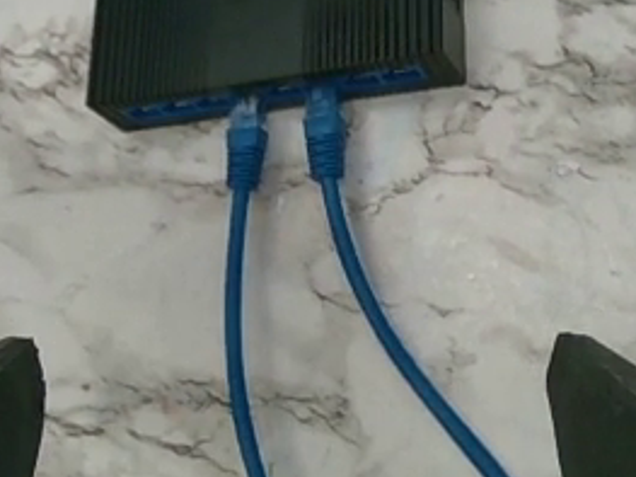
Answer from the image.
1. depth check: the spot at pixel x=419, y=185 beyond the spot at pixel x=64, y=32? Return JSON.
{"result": false}
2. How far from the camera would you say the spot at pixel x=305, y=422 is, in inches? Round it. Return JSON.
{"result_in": 13}
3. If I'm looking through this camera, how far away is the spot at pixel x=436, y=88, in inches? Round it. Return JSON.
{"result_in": 13}
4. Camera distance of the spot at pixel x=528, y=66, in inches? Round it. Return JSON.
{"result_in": 13}
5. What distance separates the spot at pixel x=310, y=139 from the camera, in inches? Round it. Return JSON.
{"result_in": 13}
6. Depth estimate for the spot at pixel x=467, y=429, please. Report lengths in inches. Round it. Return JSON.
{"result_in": 12}
